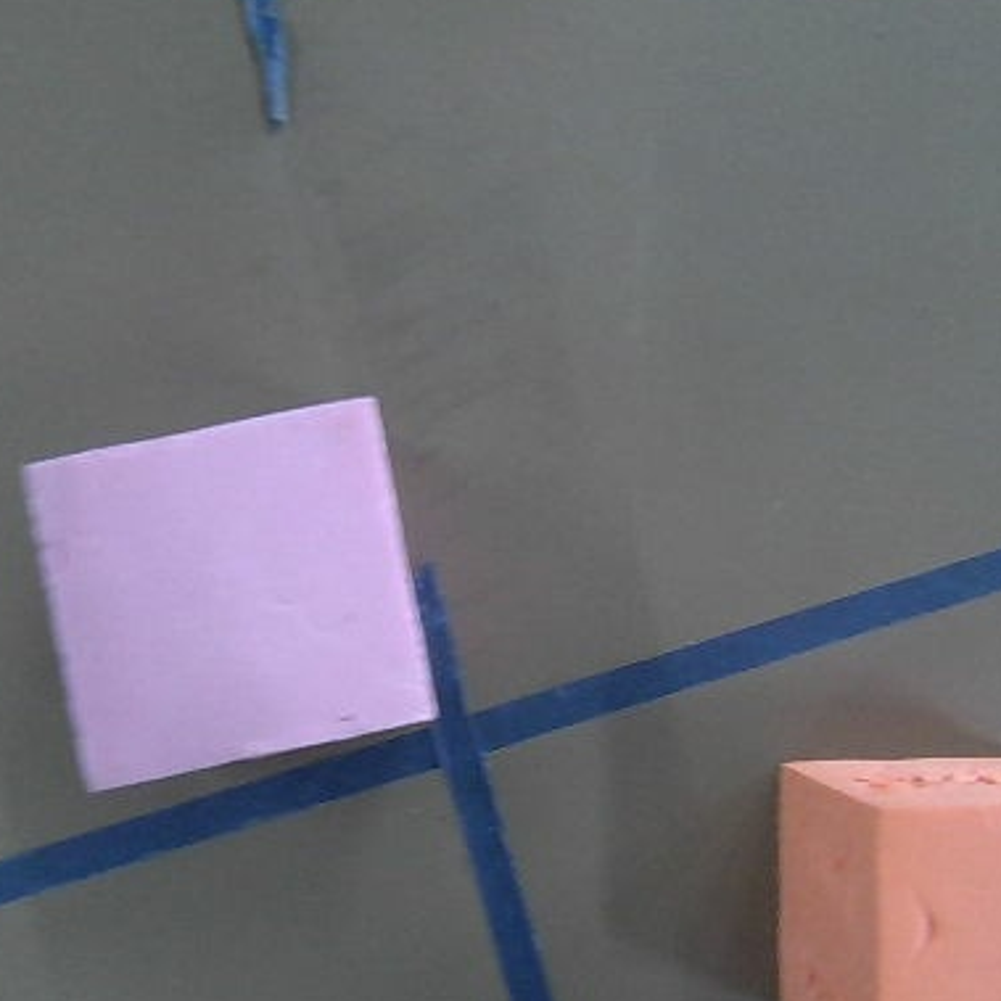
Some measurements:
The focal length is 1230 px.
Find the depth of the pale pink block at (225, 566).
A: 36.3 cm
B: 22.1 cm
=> B
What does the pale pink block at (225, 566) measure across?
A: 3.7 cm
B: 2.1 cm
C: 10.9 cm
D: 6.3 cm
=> D
